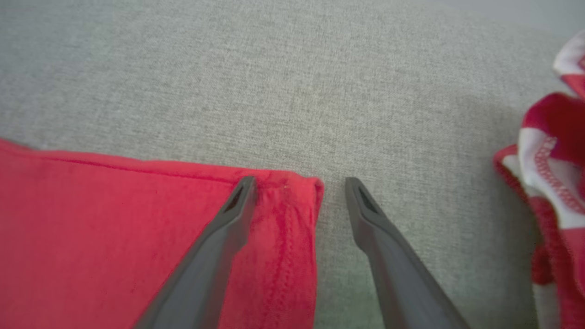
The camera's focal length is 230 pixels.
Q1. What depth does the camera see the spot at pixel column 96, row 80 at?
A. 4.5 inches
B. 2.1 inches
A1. A.

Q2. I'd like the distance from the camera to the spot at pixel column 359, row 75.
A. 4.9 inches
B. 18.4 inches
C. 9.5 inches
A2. A.

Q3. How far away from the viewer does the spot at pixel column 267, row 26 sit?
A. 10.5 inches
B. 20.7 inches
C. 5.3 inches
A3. C.

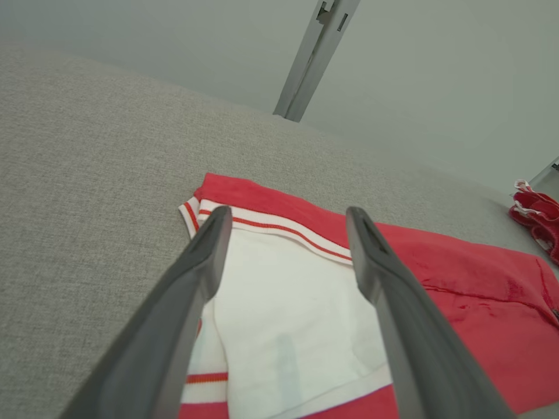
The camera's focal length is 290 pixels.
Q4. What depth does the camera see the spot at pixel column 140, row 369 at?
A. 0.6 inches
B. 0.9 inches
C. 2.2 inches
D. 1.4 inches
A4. C.

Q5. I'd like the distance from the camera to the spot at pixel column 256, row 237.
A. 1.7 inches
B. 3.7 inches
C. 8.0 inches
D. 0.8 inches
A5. C.

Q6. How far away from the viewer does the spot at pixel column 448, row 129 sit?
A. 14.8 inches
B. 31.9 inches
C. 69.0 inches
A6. B.

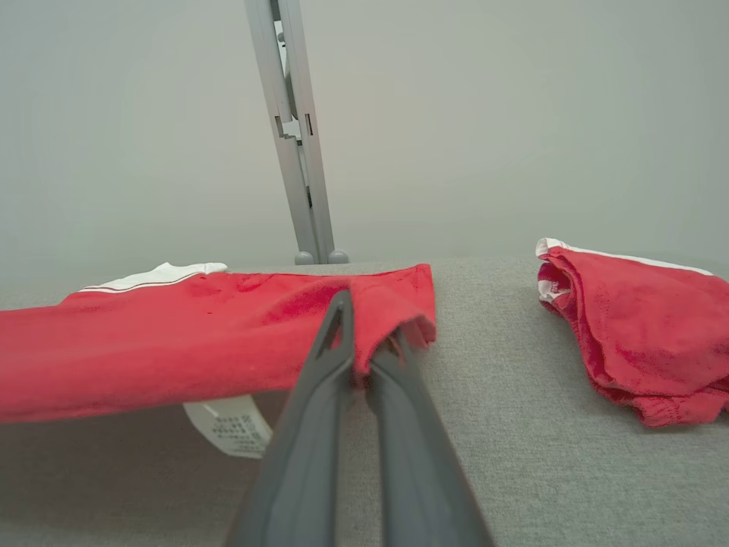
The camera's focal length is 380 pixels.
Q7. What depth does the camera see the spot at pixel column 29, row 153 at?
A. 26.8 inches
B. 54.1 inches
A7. A.

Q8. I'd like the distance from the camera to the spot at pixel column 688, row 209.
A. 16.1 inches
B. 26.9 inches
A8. B.

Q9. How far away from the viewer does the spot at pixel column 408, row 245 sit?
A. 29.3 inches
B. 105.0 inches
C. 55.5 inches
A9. A.

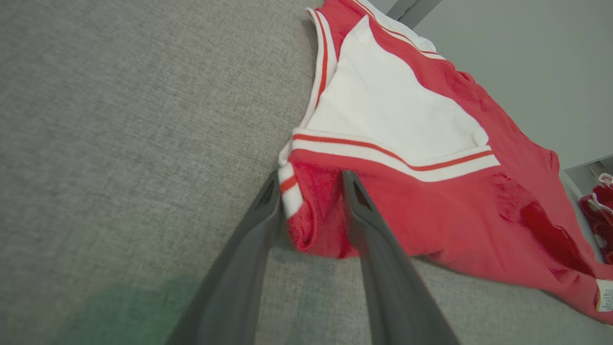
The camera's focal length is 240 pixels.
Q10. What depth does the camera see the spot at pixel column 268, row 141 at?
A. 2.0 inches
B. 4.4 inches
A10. B.

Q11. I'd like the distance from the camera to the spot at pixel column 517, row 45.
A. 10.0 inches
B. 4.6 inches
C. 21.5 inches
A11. C.

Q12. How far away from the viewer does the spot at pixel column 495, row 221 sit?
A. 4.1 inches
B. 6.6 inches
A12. B.

